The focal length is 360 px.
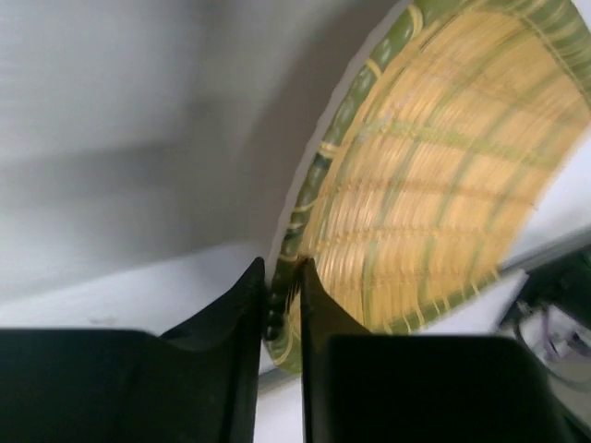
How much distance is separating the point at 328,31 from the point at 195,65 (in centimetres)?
4.8

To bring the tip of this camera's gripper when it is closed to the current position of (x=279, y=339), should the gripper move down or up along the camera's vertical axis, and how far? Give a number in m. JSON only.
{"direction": "down", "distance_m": 0.025}

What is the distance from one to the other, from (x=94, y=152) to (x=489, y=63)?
16.2cm

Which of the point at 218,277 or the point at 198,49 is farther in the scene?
the point at 218,277

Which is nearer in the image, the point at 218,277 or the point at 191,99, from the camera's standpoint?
the point at 191,99

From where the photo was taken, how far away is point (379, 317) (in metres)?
0.201

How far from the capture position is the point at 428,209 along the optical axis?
7.85 inches

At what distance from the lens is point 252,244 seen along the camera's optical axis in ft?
0.531

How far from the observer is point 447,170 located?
0.191 metres

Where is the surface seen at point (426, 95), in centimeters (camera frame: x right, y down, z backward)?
(5.6, -5.5, -15.4)

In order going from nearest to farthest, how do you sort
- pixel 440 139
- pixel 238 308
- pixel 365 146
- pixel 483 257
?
pixel 238 308 → pixel 365 146 → pixel 440 139 → pixel 483 257

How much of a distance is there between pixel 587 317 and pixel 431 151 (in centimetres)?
33.4

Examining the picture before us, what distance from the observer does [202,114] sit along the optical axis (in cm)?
12.0

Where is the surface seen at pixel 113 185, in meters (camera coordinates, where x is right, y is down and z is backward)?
(-0.060, -0.013, -0.118)

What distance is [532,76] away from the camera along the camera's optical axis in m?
0.173

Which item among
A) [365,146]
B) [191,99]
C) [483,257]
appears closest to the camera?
[191,99]

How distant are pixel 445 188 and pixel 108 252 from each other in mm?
168

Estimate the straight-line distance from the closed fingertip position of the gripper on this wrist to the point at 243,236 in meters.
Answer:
0.022

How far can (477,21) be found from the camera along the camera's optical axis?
136 mm

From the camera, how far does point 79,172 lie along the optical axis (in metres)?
0.111

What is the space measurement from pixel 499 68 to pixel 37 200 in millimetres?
190

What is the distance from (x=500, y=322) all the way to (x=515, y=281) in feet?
0.230

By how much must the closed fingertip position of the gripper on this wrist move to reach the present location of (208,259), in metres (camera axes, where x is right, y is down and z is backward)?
(-0.031, -0.002, -0.005)

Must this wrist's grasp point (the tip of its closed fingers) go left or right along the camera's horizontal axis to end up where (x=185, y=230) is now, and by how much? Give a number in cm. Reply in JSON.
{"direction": "left", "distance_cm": 3.7}

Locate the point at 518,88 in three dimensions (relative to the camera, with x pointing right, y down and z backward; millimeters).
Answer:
(110, -68, -178)

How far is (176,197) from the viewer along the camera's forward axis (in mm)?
132

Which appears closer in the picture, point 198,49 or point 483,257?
point 198,49
